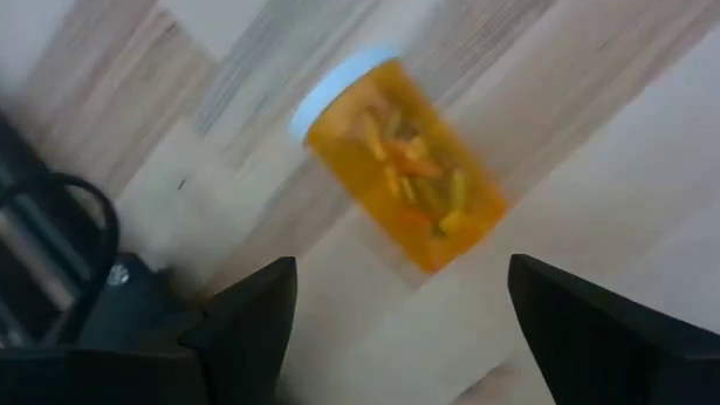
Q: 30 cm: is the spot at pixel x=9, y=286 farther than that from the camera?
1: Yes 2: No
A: 2
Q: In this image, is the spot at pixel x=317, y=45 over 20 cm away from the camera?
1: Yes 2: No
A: 2
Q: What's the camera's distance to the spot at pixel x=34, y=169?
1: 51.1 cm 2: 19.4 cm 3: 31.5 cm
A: 2
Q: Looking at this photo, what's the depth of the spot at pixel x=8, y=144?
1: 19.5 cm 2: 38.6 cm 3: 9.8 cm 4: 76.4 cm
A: 1
